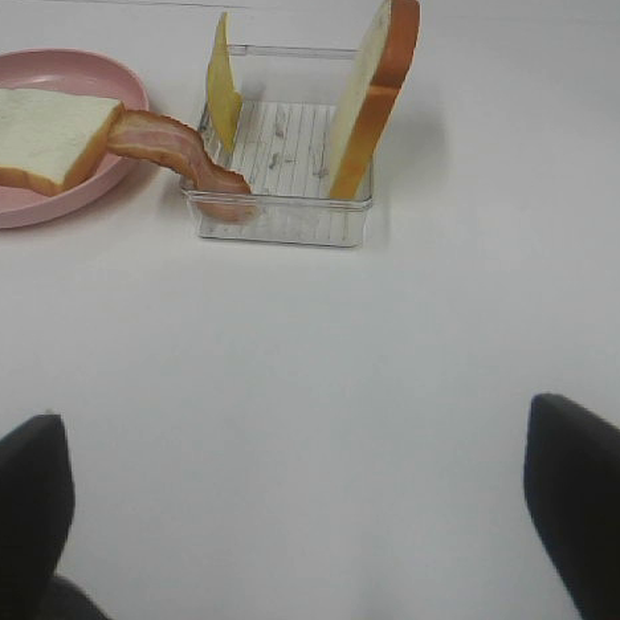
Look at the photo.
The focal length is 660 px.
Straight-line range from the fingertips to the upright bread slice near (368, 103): 33.4 cm.
